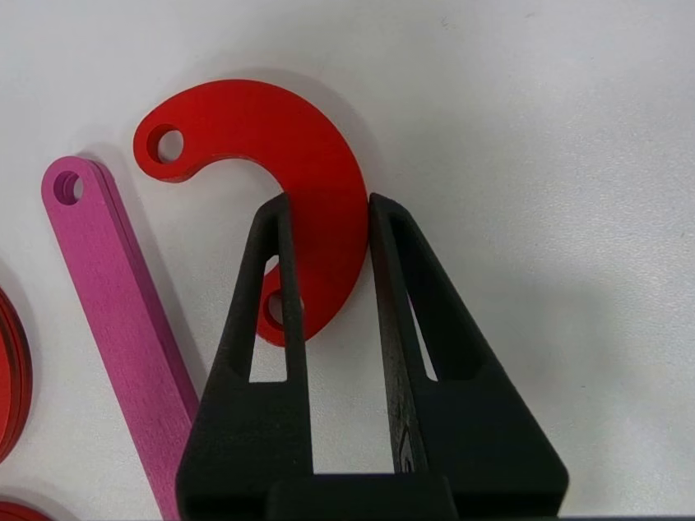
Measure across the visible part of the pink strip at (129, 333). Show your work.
Actual span ~ 1.9 cm
Endpoints: (97, 346), (168, 319)
Span in the image = sqrt((168 - 97)**2 + (346 - 319)**2) = 76 px
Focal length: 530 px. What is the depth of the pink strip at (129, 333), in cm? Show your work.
Depth = focal length * actual span / span in the image = 530 * 1.9 / 76 = 13.2 cm
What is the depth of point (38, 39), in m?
0.140
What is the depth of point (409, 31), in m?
0.115
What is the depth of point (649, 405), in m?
0.105
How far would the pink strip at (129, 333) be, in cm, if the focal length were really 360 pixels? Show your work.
Depth = focal length * actual span / span in the image = 360 * 1.9 / 76 = 9.0 cm
